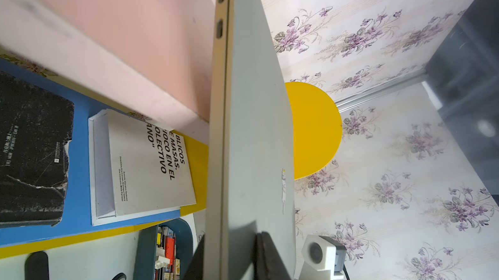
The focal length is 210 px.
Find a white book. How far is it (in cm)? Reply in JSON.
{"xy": [141, 183], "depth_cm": 34.8}
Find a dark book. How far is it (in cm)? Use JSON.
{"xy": [3, 124], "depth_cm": 22.5}
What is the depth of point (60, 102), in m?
0.288
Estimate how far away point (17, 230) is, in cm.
22.2
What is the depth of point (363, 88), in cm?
78.0
